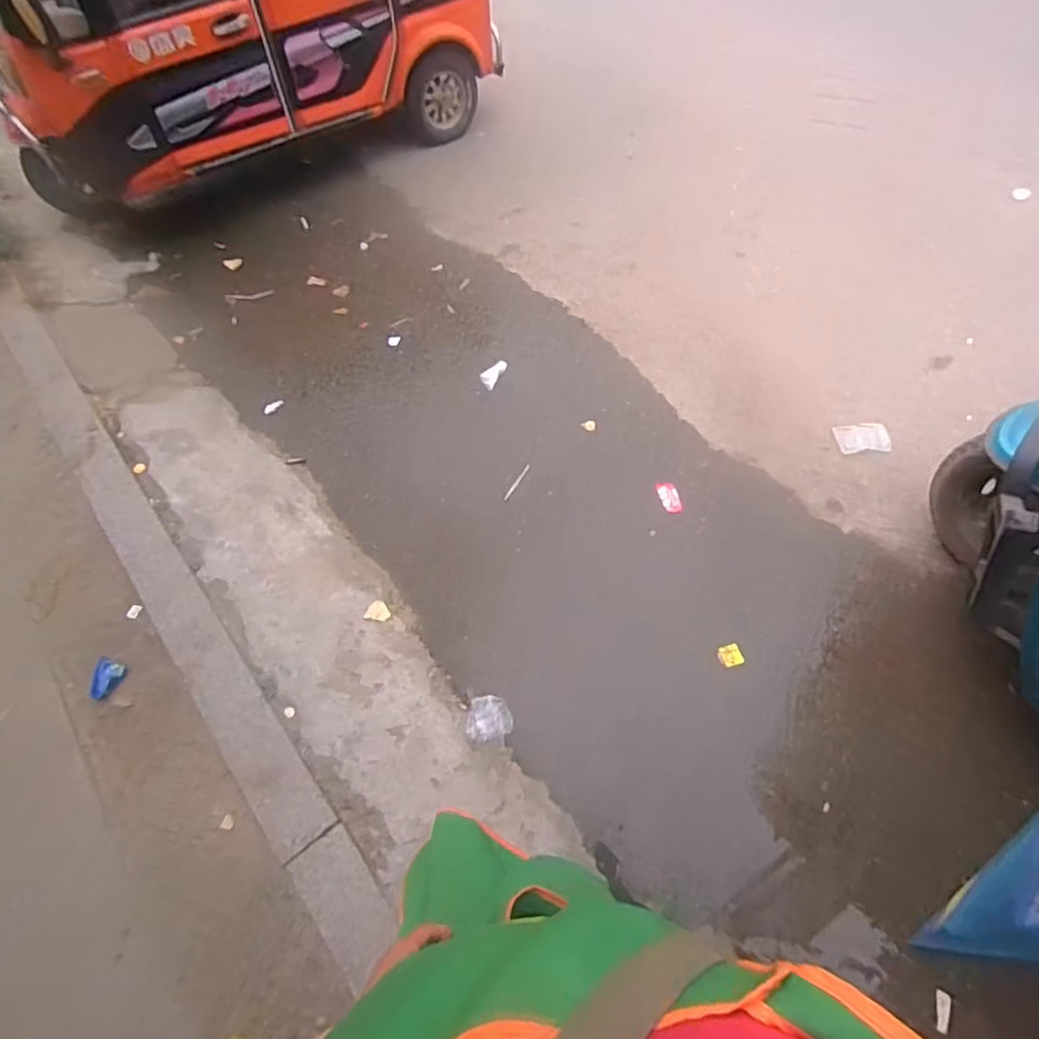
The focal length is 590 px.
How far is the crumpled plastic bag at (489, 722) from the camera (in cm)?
161.1
